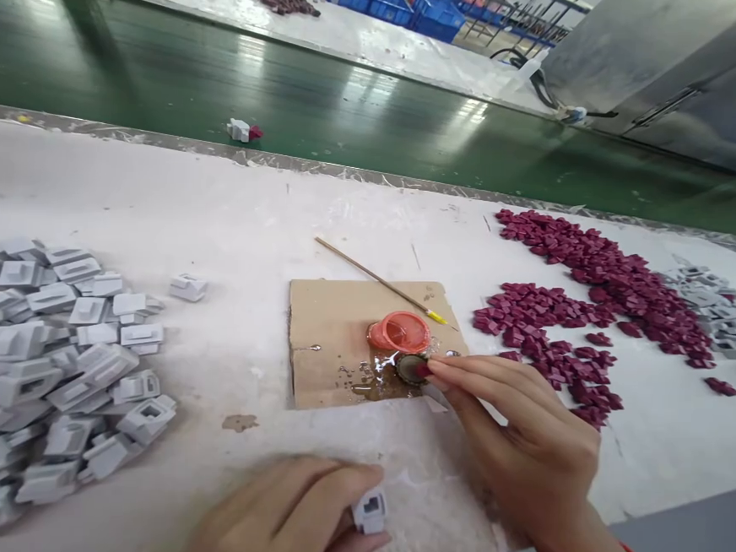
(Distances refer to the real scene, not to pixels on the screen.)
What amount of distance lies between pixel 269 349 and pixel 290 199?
191 millimetres

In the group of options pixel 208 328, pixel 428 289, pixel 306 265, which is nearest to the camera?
pixel 208 328

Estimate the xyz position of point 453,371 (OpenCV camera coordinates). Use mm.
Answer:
(52, 81, 179)

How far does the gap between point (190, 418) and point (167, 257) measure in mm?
146

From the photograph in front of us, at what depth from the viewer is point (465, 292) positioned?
29.1 cm

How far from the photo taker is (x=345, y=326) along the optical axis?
0.678 ft

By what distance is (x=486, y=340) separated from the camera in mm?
271

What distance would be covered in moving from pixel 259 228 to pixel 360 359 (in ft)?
0.555

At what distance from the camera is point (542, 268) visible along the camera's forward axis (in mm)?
371

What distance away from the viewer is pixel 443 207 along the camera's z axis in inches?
13.95

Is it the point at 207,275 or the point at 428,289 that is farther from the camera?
the point at 428,289

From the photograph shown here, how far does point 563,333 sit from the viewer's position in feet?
1.068

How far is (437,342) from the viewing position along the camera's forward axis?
23.5 cm

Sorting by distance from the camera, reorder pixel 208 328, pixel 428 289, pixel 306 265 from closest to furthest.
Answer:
pixel 208 328
pixel 306 265
pixel 428 289

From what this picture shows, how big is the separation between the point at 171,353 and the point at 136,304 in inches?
1.87

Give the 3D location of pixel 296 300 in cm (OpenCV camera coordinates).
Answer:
(-5.7, 2.5, 20.1)

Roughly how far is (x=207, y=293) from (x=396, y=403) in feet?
0.578

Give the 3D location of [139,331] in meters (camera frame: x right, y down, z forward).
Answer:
(-0.132, 0.043, 0.128)

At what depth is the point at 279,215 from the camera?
0.242 m

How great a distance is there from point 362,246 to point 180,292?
17.2 centimetres

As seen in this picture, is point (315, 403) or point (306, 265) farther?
point (306, 265)

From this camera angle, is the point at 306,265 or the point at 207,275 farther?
the point at 306,265

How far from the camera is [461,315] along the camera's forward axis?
0.271 m
